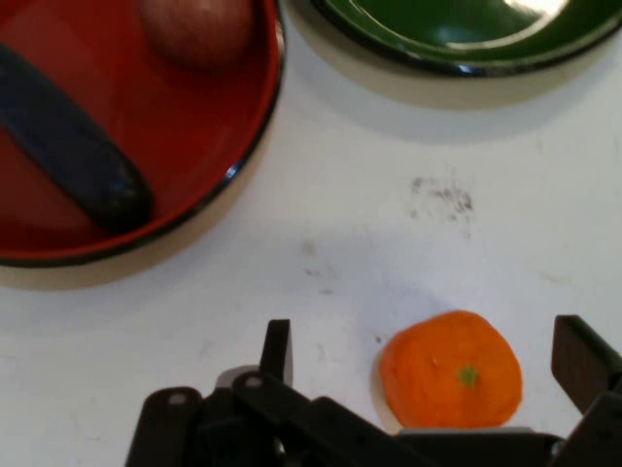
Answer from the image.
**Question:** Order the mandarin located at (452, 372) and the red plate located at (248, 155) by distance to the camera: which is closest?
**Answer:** mandarin

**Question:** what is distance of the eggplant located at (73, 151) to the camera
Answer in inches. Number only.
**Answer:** 11.4

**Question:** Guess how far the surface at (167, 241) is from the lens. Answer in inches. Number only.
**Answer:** 12.7

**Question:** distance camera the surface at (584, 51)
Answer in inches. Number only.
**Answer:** 12.2

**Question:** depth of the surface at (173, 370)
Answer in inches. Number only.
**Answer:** 11.9

